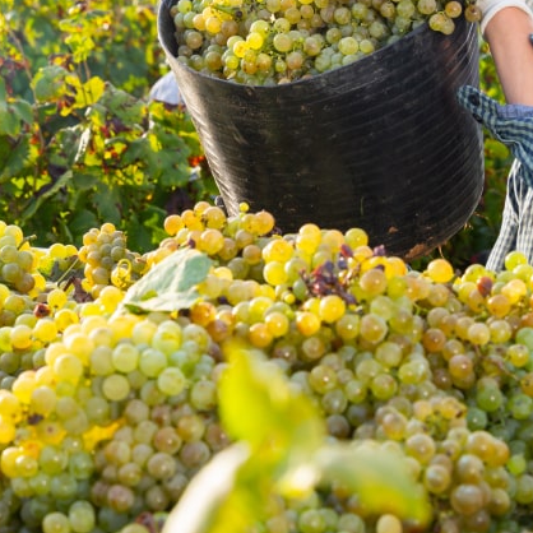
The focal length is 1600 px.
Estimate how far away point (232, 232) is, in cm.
150.8
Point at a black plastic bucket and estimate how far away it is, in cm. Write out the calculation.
Pixel: (344, 131)
Endpoints: (166, 58), (482, 180)
Size in the image = √((482 − 166)² + (180 − 58)²) = 339 px
Physical size ≈ 40.3 cm
Depth = focal length × physical size / size in the image = 1600 × 40.3 / 339 = 190.2 cm
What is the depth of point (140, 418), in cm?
132.3
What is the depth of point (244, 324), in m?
1.393
